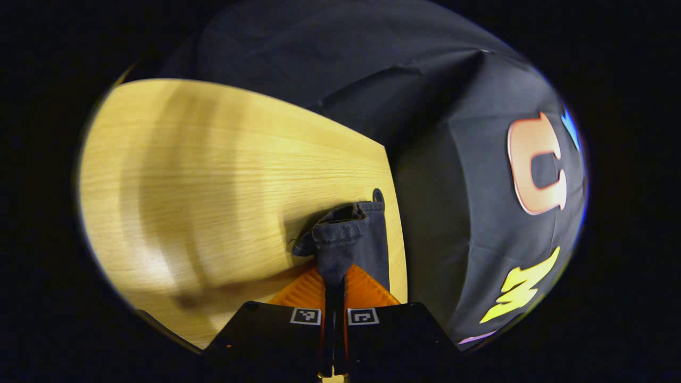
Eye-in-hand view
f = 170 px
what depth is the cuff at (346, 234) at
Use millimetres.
About 133 millimetres.
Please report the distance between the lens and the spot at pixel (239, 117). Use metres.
About 0.120 metres.
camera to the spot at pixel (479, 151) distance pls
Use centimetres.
About 27.1 centimetres.
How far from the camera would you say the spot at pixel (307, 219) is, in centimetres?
About 17.1 centimetres.
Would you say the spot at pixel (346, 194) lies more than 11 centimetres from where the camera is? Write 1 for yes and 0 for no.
1
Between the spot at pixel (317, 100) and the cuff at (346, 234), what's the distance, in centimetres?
About 52.9 centimetres.
